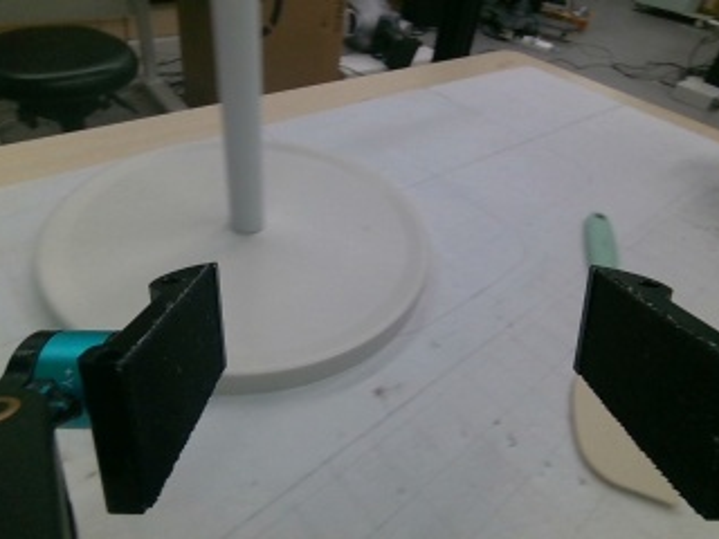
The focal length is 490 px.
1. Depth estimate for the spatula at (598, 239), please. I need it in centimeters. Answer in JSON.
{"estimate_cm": 33.5}
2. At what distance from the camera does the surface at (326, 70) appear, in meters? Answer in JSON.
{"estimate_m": 1.848}
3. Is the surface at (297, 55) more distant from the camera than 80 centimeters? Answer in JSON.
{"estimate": true}
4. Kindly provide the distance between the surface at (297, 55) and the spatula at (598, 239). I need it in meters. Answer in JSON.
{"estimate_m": 1.613}
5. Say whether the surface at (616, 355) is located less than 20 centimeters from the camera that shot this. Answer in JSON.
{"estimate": true}
